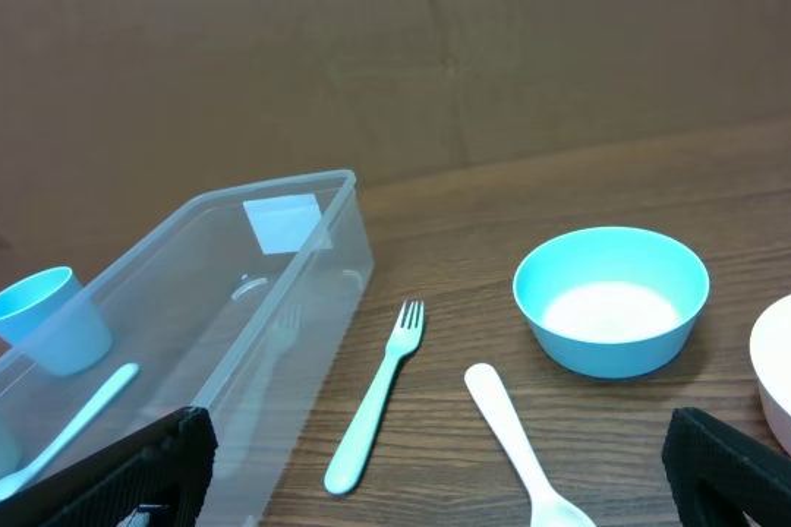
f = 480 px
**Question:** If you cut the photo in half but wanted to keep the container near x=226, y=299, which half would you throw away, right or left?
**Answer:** Right.

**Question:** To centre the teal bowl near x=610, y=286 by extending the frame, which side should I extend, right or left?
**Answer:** Right.

